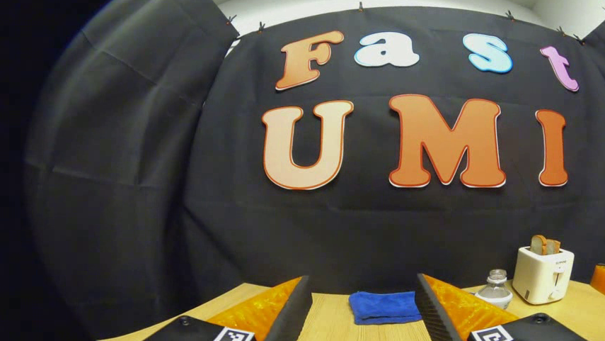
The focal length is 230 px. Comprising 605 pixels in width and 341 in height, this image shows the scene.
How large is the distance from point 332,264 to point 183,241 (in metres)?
0.582

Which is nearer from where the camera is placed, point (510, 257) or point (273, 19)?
point (510, 257)

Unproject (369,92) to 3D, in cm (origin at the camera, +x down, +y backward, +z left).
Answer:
(-29.6, -68.4, -20.8)

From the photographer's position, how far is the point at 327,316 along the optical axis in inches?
19.61

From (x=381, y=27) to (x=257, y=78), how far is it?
1.904ft

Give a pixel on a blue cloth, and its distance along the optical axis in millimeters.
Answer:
[385,308], 456 millimeters

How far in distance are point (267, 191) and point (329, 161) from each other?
22.7 centimetres

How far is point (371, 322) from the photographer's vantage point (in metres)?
0.431

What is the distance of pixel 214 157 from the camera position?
0.817 meters

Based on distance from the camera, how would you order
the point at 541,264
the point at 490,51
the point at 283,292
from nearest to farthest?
the point at 283,292 → the point at 541,264 → the point at 490,51

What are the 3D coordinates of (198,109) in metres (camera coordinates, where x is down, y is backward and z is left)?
(-0.283, -0.847, 0.448)

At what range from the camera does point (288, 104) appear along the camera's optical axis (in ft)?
2.605

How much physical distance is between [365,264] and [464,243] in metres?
0.319

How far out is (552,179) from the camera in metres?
0.361

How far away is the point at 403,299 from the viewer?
1.620ft

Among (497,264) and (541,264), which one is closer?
(541,264)

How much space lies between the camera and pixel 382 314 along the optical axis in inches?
17.01

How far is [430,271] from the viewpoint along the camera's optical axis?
547 millimetres
